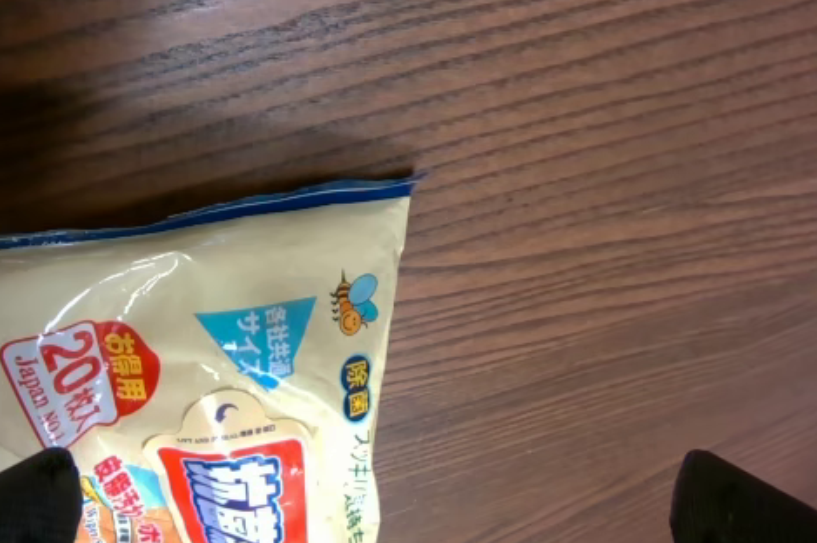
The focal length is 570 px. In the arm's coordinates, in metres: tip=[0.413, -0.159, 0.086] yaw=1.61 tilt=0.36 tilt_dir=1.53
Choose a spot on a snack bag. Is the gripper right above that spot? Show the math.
Snack bag: pixel (164, 347)
Where the gripper would land: (277, 302)
Gap right in the picture ~ -0.030 m
Gap up in the picture ~ -0.008 m
Picture right, in the arm's axes = (cos(yaw), sin(yaw)) = (cos(1.61), sin(1.61)) = (-0.039, 0.999)
Picture up, in the arm's axes = (-sin(yaw), cos(yaw)) = (-0.999, -0.039)
Move = gap right * picture right + gap up * picture up = -0.030 * (-0.039, 0.999) + (-0.008) * (-0.999, -0.039) = (0.009, -0.030) m
New position = tip + move = (0.413, -0.159) + (0.009, -0.030) = (0.422, -0.189) m
Distance to move = sqrt(0.009**2 + (-0.030)**2) = 0.031 m
Lined up (within 0.02 m)? 0.031 >= 0.02, so no
